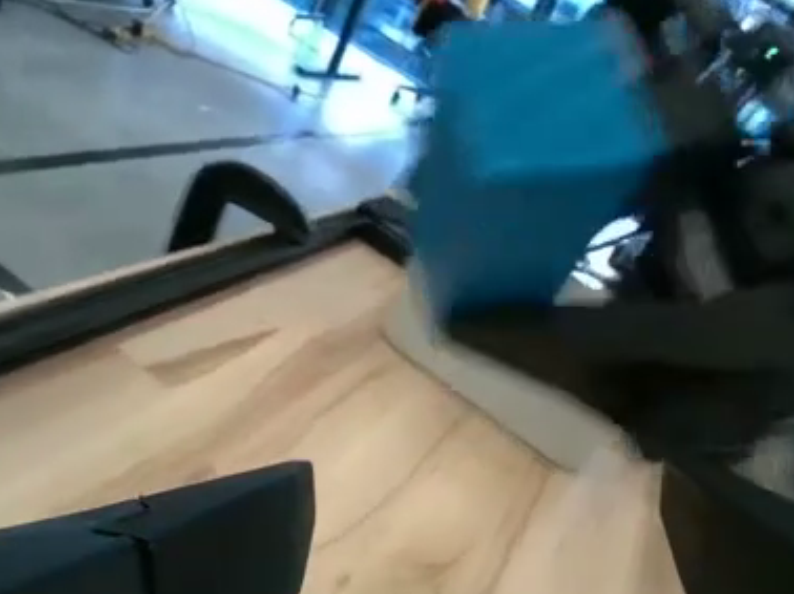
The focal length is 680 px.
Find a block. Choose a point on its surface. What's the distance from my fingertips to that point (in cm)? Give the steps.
Where the fingertips would meet: pixel (488, 491), depth ≈ 11.0 cm
Block: pixel (540, 158), depth ≈ 10.1 cm
Forward = object depth - fingertip depth = 10.1 - 11.0 = -0.9 cm
Right of the fingertips ≈ 0.7 cm
Down from the fingertips ≈ -5.1 cm
Straight-line distance = sqrt(forward^2 + right^2 + down^2) = sqrt((-0.9)^2 + 0.7^2 + (-5.1)^2) = 5.2 cm
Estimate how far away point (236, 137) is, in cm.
289.0
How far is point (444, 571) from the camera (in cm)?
34.7
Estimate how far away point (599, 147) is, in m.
0.10
